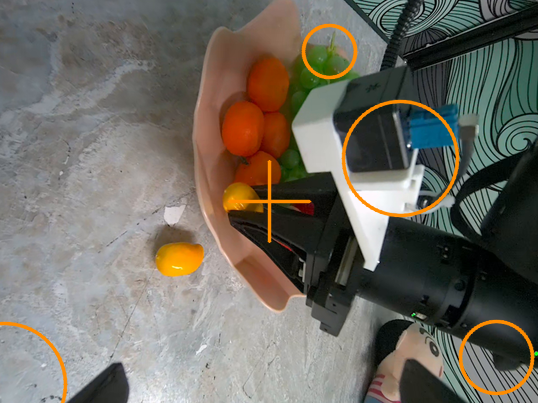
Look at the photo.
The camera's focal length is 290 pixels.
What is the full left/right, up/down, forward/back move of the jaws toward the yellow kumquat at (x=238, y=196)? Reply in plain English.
0.018 metres to the left, 0.001 metres up and 0.135 metres forward.

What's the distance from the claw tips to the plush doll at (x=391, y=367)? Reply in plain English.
It measures 0.433 metres.

